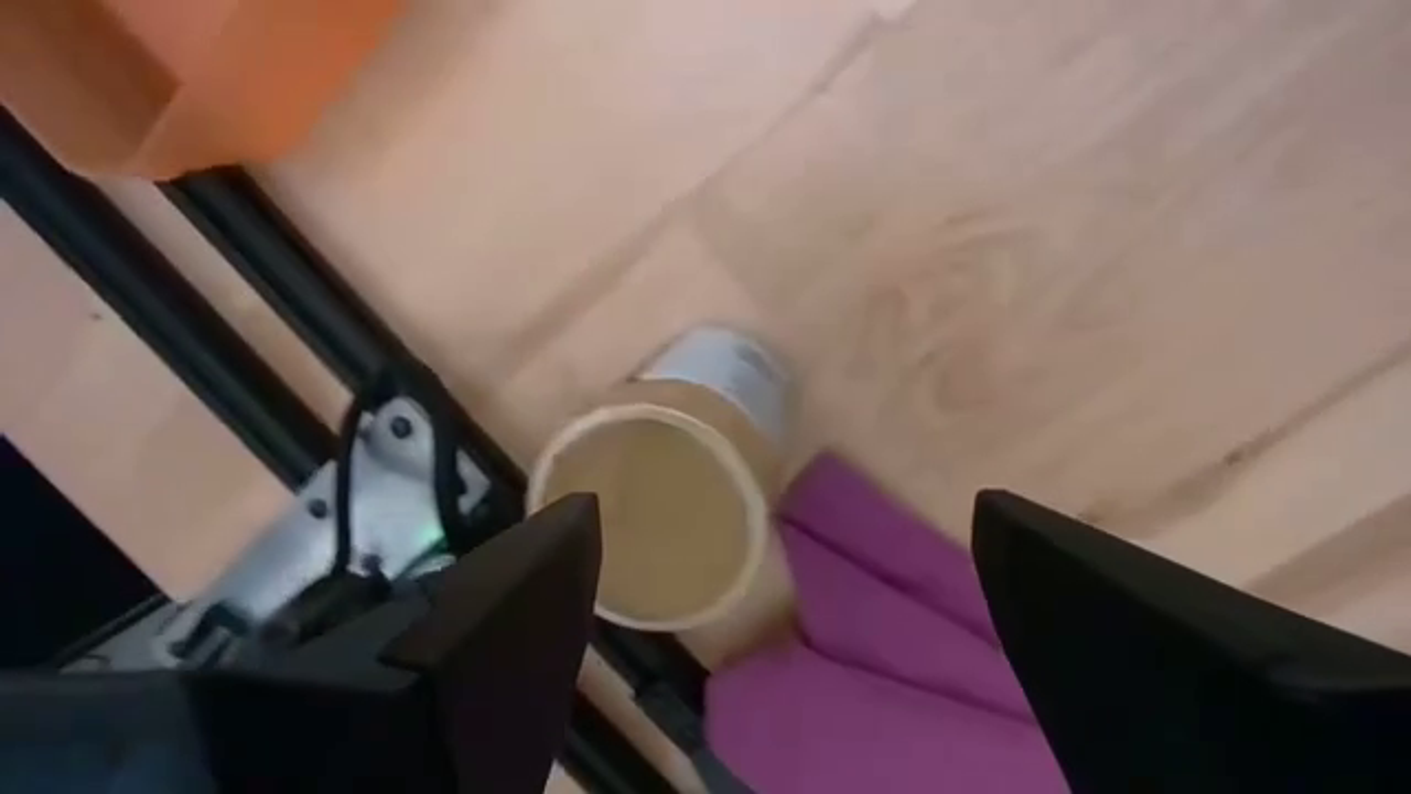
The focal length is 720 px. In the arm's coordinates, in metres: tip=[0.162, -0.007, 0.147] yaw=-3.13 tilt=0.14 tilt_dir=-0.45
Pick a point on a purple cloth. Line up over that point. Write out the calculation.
Purple cloth: pixel (882, 642)
Going straight down, the gripper lands at: (796, 332)
Gap right in the image ≈ 0.036 m
Gap up in the image ≈ -0.111 m
Image right, in the arm's axes = (cos(yaw), sin(yaw)) = (cos(-3.13), sin(-3.13)) = (-1.000, -0.012)
Image up, in the arm's axes = (-sin(yaw), cos(yaw)) = (0.012, -1.000)
Move = gap right · image right + gap up · image up = 0.036 · (-1.000, -0.012) + (-0.111) · (0.012, -1.000) = (-0.037, 0.111) m
Target = tip + move = (0.162, -0.007) + (-0.037, 0.111) = (0.125, 0.104) m
Length of the move = √((-0.037)² + 0.111²) = 0.117 m
Lined up already (within 0.02 m)? 0.117 ≥ 0.02, so no
